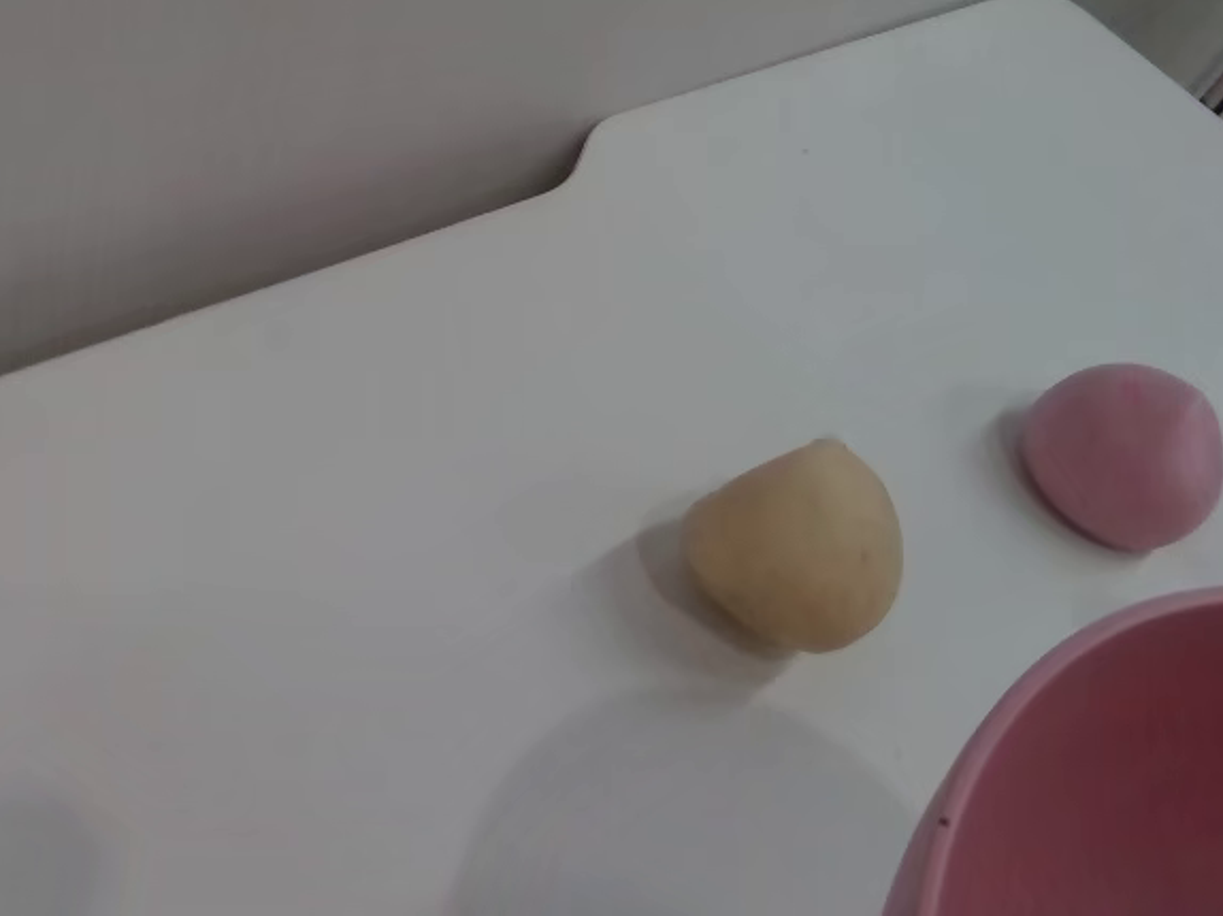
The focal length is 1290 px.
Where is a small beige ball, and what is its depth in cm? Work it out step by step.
Position in the image: (795, 544)
Edge pixels: (750, 469), (840, 649)
Size in pixels = sqrt((840 - 750)^2 + (649 - 469)^2) = 201 px
True size ≈ 5.1 cm
Depth = focal length * true size / size in pixels = 1290 * 5.1 / 201 = 32.7 cm
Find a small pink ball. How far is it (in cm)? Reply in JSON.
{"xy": [1123, 452], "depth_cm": 41.8}
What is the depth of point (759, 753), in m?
0.337
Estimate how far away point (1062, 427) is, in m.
0.433
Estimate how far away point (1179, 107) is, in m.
0.693
